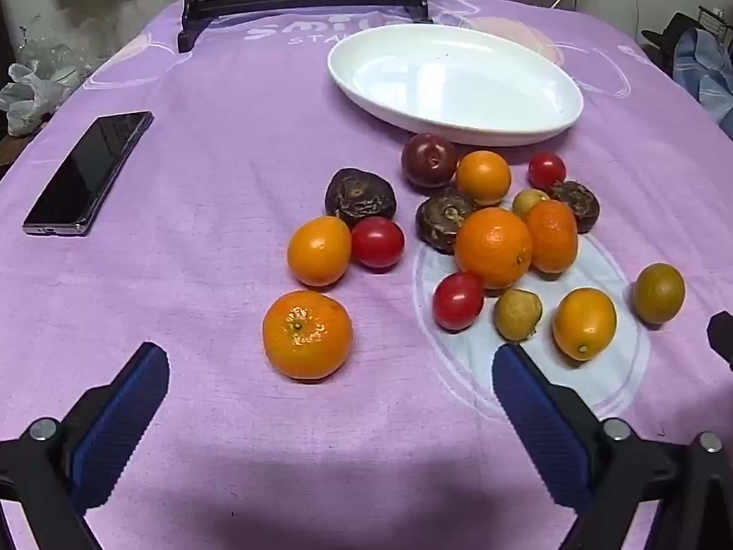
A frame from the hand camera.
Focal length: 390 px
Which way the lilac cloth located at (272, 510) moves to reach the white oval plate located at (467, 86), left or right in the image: right.
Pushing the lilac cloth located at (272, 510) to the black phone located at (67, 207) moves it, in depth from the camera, farther
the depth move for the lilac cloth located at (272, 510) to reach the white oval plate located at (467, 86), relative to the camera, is farther
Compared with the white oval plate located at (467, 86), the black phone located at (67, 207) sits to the left in the photo.
